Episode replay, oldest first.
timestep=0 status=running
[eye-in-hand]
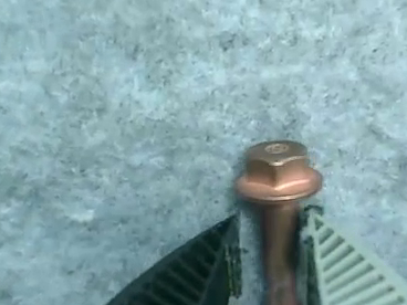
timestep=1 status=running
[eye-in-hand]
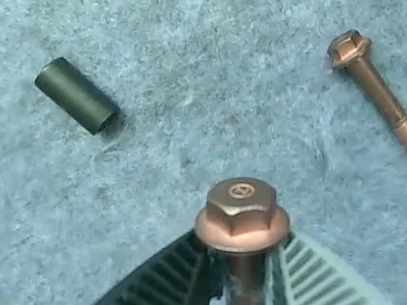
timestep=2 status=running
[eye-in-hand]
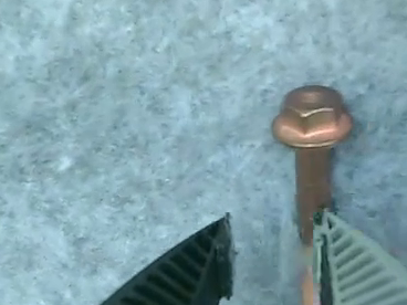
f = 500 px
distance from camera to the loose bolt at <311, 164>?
Approx. 13.2 centimetres.
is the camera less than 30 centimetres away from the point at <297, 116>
Yes.
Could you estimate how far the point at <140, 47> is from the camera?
Approx. 13.1 centimetres.
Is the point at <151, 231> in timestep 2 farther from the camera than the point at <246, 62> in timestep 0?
Yes.
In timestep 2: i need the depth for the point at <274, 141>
Approx. 13.7 centimetres.
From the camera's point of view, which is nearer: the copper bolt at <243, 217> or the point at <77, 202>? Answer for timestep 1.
The copper bolt at <243, 217>.
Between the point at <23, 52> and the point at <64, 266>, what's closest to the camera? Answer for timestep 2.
The point at <23, 52>.
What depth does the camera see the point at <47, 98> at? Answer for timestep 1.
Approx. 24.5 centimetres.
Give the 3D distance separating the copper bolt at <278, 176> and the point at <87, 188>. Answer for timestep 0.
Approx. 4.6 centimetres.
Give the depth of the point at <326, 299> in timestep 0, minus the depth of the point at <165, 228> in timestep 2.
-6.4 centimetres.
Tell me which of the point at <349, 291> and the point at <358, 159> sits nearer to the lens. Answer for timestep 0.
The point at <349, 291>.
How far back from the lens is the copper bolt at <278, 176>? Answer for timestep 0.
Approx. 10.6 centimetres.
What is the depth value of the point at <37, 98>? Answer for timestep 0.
Approx. 11.8 centimetres.
